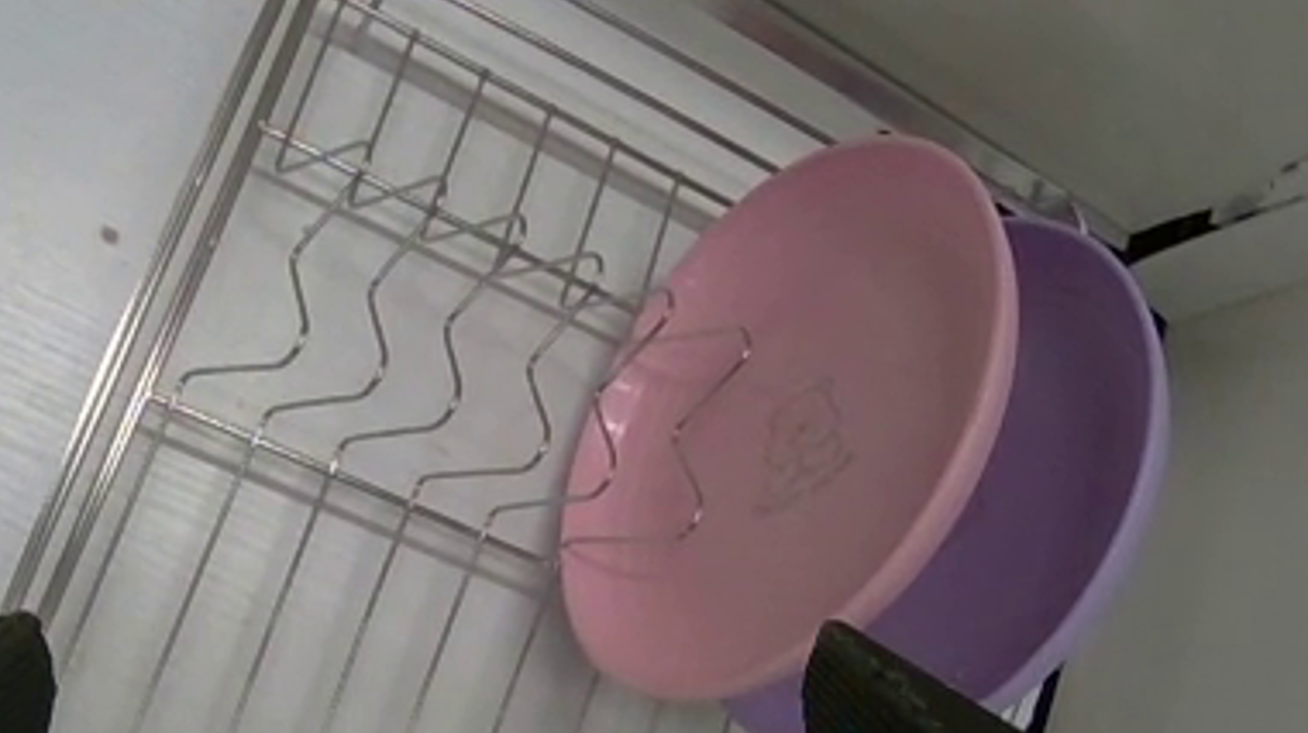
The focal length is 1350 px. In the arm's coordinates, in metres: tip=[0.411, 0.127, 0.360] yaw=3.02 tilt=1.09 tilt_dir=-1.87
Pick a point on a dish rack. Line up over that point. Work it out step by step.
Dish rack: at (239, 428)
Going straight down, the gripper lands at: (134, 700)
Error right in the picture ≈ 0.030 m
Error up in the picture ≈ 0.096 m
Picture right, in the arm's axes = (cos(yaw), sin(yaw)) = (cos(3.02), sin(3.02)) = (-0.993, 0.121)
Picture up, in the arm's axes = (-sin(yaw), cos(yaw)) = (-0.121, -0.993)
Move = error right × picture right + error up × picture up = 0.030 × (-0.993, 0.121) + 0.096 × (-0.121, -0.993) = (-0.041, -0.092) m
Goal = tip + move = (0.411, 0.127) + (-0.041, -0.092) = (0.370, 0.035) m
Distance to move = √((-0.041)² + (-0.092)²) = 0.101 m
Lined up already (within 0.02 m)? 0.101 ≥ 0.02, so no
